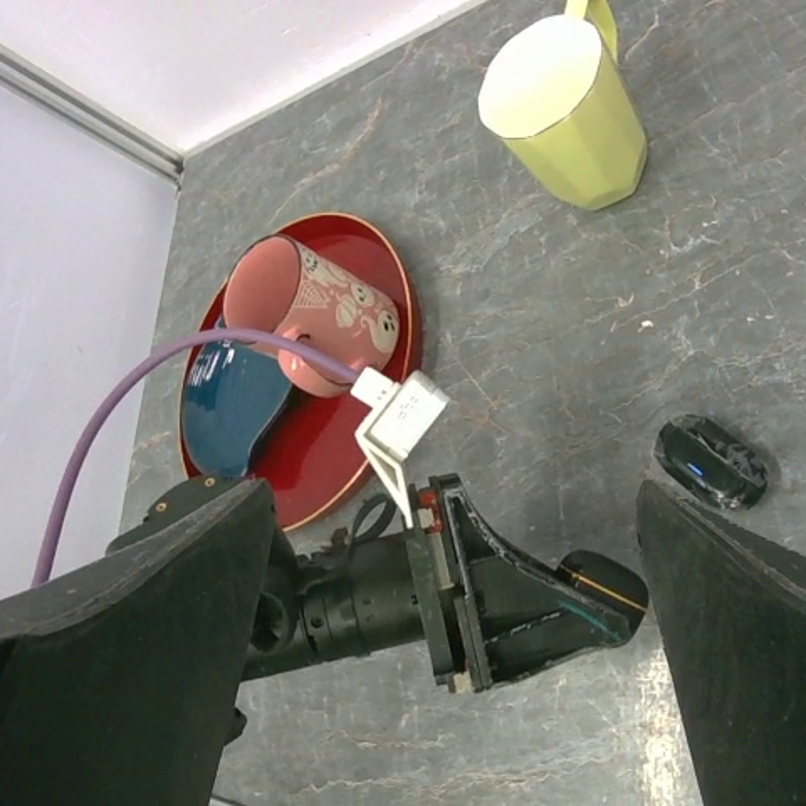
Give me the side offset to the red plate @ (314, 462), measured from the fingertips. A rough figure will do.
left 12 cm
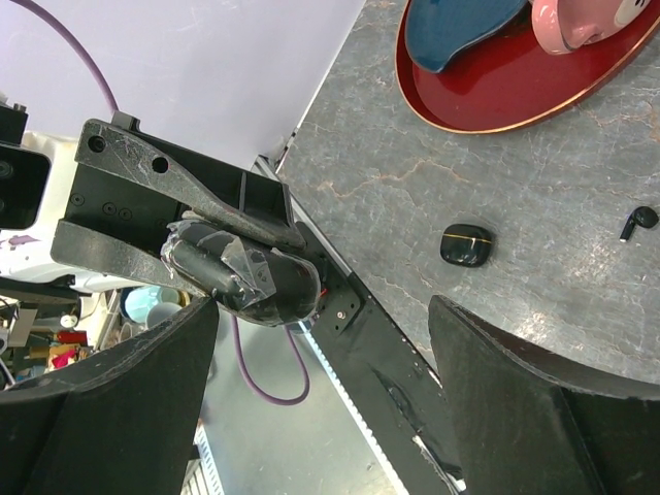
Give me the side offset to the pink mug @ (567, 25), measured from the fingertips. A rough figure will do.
right 19 cm
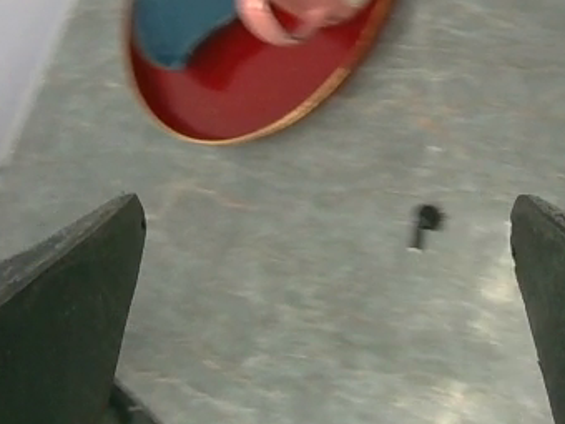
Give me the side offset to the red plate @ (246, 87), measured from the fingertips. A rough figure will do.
left 7 cm
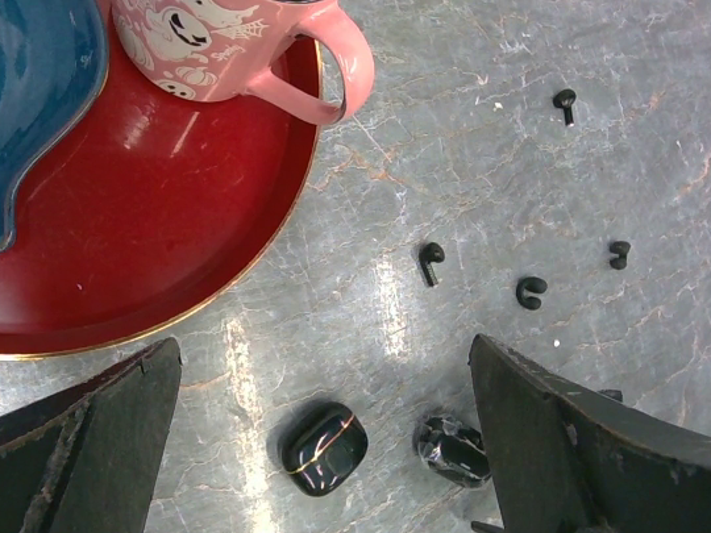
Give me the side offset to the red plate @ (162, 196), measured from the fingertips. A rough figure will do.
left 9 cm
